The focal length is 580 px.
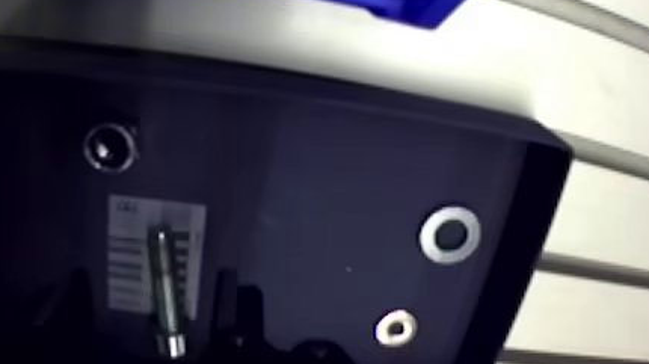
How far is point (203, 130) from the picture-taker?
192 mm

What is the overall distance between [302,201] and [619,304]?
0.16 meters

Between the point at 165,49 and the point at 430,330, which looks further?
the point at 430,330

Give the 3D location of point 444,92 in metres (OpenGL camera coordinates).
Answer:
(0.042, 0.031, -0.199)

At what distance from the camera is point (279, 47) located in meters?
0.19

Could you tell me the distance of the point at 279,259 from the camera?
0.21m

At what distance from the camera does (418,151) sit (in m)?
0.20

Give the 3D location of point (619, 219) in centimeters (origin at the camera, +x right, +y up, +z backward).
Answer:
(12.7, -1.3, -22.4)

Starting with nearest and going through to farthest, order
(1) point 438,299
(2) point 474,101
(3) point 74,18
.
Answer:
(3) point 74,18, (2) point 474,101, (1) point 438,299

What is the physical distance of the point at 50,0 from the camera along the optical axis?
0.18m

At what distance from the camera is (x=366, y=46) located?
192mm

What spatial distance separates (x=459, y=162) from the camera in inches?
8.00

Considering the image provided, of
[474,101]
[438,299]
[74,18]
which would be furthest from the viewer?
[438,299]

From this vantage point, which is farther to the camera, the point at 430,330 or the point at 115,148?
the point at 430,330

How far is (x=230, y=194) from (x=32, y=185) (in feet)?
0.24

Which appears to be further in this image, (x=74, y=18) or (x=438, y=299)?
(x=438, y=299)

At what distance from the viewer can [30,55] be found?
16.8cm

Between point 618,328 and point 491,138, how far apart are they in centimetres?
12.7

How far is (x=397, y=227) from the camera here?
211 mm

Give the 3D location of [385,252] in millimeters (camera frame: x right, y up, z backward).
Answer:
(23, -26, -215)

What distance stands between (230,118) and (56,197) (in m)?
0.07

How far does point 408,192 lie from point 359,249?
1.11 inches
